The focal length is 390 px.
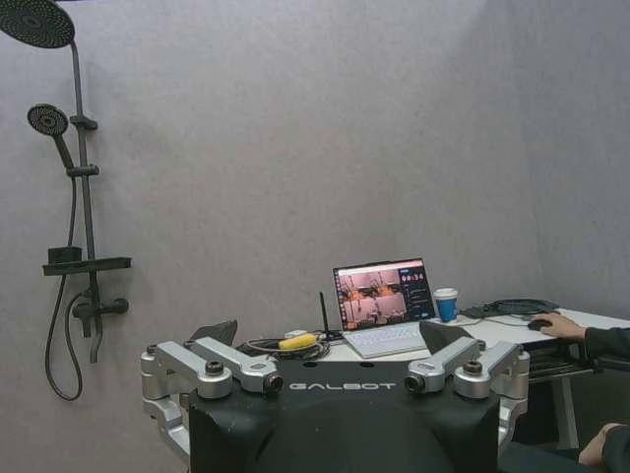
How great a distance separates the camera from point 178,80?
157.5 cm

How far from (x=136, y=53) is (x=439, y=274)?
61.10 inches

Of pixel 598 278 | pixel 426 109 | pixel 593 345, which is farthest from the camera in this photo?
pixel 426 109

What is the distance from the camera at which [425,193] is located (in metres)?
1.638

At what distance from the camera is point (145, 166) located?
1.545 meters

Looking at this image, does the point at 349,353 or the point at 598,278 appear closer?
the point at 349,353

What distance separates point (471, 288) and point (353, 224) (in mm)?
570

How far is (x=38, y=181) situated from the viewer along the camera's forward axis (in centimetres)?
150.6

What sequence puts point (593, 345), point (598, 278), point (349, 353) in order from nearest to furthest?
point (593, 345), point (349, 353), point (598, 278)

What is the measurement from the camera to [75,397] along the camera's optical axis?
1443 mm

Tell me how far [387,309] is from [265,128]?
34.43 inches

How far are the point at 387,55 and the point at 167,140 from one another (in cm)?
99.5

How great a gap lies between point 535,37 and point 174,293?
1778 mm

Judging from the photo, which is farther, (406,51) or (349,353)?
(406,51)

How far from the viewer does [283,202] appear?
158.5cm

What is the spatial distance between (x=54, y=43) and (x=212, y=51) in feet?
1.837

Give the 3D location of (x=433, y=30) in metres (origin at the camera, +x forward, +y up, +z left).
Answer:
(1.680, 0.916, -0.536)

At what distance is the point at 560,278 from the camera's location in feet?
5.148

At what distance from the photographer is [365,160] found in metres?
1.624

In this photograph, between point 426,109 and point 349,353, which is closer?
point 349,353

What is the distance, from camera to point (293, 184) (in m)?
1.592

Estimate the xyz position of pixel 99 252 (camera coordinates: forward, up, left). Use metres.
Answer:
(1.513, -0.055, 0.835)

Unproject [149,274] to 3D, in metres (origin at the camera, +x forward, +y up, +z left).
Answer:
(1.523, -0.141, 0.643)
